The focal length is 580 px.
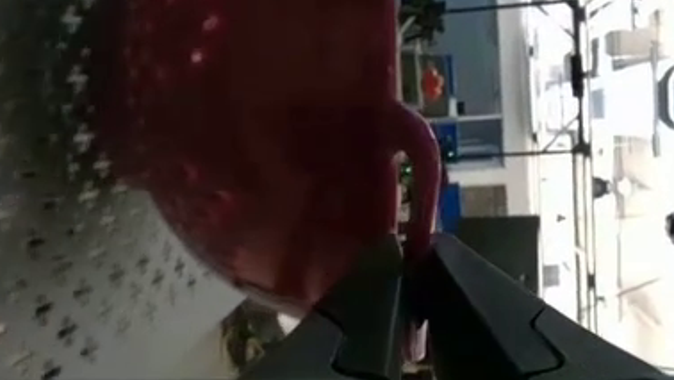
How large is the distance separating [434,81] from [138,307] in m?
3.251

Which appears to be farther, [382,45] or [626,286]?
[626,286]

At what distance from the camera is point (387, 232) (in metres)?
0.104

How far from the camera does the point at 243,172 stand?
11.5 cm

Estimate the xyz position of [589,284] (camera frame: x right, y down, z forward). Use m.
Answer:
(1.829, 0.684, 4.134)

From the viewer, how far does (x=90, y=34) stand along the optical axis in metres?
0.164

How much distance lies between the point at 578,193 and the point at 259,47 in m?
4.325

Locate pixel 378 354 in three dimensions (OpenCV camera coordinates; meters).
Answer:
(0.005, 0.018, 0.064)

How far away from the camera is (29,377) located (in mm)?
137

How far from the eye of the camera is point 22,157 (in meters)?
0.137

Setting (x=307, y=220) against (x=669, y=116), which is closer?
(x=307, y=220)

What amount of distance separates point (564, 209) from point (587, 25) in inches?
51.14

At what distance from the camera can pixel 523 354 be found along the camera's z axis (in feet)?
0.206

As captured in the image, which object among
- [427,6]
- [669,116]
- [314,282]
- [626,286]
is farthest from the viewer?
[626,286]

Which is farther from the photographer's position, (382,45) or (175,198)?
(175,198)

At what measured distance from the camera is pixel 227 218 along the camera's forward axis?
12.1 cm

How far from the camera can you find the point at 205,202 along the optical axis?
122 millimetres

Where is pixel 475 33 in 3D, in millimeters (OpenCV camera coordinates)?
(998, -1131, 4104)

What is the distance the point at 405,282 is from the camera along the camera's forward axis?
9.3 centimetres

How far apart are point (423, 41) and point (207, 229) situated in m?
3.347

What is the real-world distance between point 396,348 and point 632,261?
4296 mm

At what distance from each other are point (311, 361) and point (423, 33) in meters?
3.389

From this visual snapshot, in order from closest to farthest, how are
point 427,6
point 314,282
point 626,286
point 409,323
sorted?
point 409,323
point 314,282
point 427,6
point 626,286
